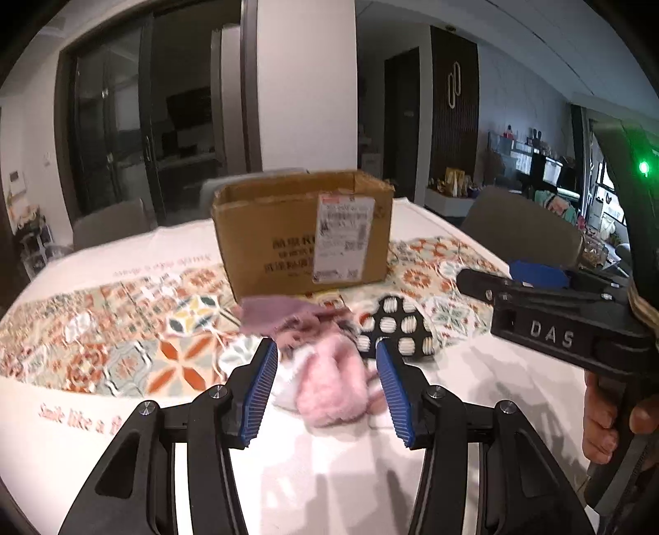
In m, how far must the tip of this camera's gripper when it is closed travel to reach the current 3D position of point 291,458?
0.13

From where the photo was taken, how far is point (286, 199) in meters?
0.28

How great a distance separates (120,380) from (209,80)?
11.950 ft

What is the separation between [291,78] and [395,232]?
120.7 cm

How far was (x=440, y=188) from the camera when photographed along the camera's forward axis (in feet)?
7.36

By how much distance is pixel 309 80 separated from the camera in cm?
110.8

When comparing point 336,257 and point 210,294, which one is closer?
point 336,257

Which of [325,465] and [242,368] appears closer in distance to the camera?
[242,368]

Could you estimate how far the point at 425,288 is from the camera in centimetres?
37.8

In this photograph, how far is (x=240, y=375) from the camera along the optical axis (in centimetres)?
8.9

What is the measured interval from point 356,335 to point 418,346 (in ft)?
0.24

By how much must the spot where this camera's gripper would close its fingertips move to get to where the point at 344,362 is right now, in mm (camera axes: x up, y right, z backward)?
(-44, 18, -103)

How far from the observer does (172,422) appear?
63mm

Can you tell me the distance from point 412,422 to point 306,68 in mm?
1601

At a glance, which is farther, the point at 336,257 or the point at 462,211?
the point at 462,211

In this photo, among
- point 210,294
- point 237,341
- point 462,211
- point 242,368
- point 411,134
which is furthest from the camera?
point 411,134

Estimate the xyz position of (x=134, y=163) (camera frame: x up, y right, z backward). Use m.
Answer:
(1.434, -2.355, -2.192)

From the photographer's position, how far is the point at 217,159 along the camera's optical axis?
58.37 inches

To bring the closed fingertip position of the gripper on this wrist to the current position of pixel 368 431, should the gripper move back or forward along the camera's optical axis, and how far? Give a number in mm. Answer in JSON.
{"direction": "forward", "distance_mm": 68}

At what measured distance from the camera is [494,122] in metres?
2.07

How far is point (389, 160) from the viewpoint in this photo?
3222 mm

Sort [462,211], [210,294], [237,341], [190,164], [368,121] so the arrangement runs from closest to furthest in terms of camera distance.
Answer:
1. [237,341]
2. [210,294]
3. [462,211]
4. [190,164]
5. [368,121]

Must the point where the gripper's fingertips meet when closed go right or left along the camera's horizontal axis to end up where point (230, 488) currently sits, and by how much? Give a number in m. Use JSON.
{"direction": "left", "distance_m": 0.023}

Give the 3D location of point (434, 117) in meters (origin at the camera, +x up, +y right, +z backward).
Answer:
(1.640, 1.087, -2.002)

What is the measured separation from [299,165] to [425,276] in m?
1.24

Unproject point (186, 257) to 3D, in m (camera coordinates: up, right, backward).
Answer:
(0.049, -0.303, -0.487)

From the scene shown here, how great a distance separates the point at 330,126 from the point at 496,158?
6.716 ft
